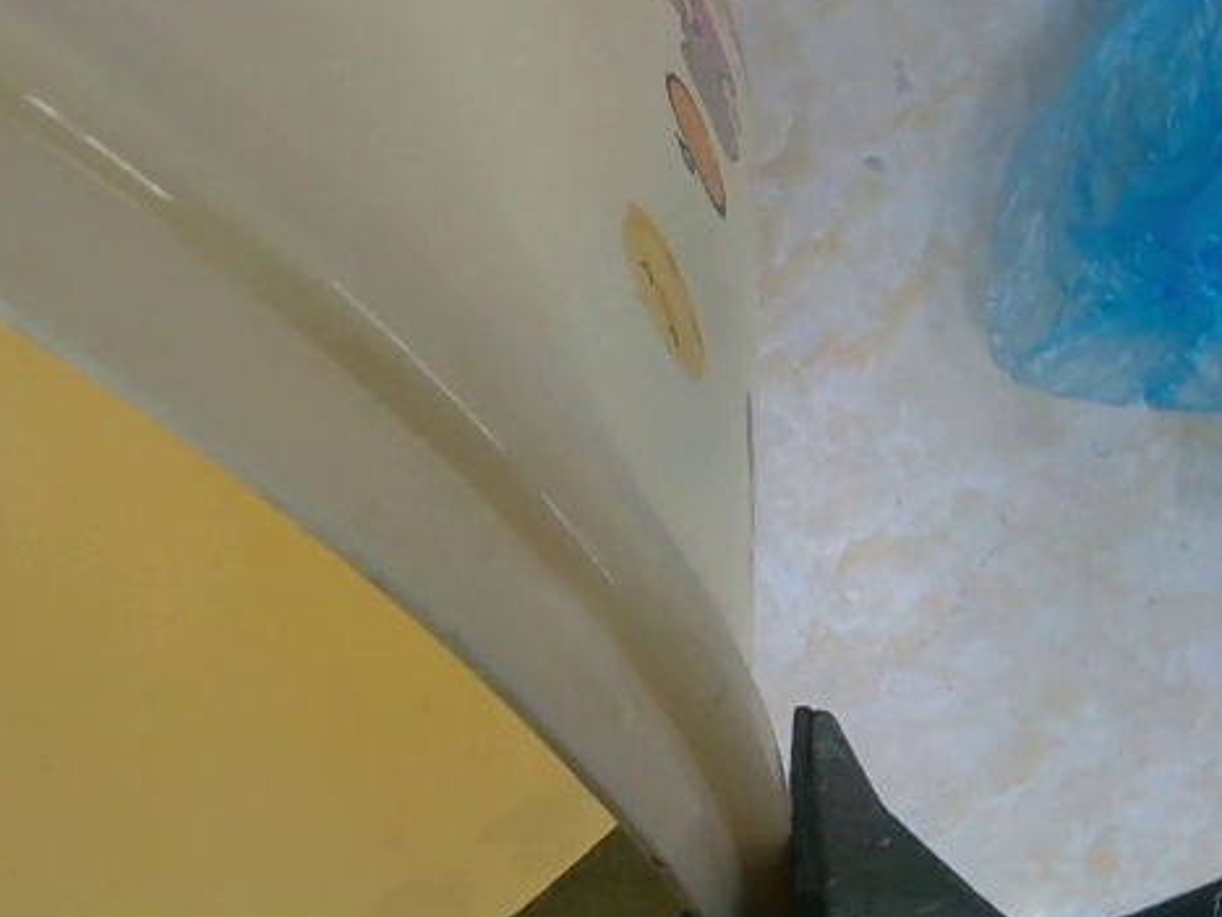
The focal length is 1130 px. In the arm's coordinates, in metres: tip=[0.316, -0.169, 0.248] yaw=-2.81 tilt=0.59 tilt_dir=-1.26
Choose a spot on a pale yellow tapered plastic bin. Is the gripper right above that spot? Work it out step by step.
Pale yellow tapered plastic bin: pixel (197, 254)
Where the gripper would land: (756, 430)
Error right in the image ≈ -0.031 m
Error up in the image ≈ 0.059 m
Image right, in the arm's axes = (cos(yaw), sin(yaw)) = (cos(-2.81), sin(-2.81)) = (-0.946, -0.326)
Image up, in the arm's axes = (-sin(yaw), cos(yaw)) = (0.326, -0.946)
Move = error right × image right + error up × image up = -0.031 × (-0.946, -0.326) + 0.059 × (0.326, -0.946) = (0.049, -0.046) m
Target = tip + move = (0.316, -0.169) + (0.049, -0.046) = (0.365, -0.215) m
Distance to move = √(0.049² + (-0.046)²) = 0.067 m
Lined up (within 0.02 m)? 0.067 ≥ 0.02, so no
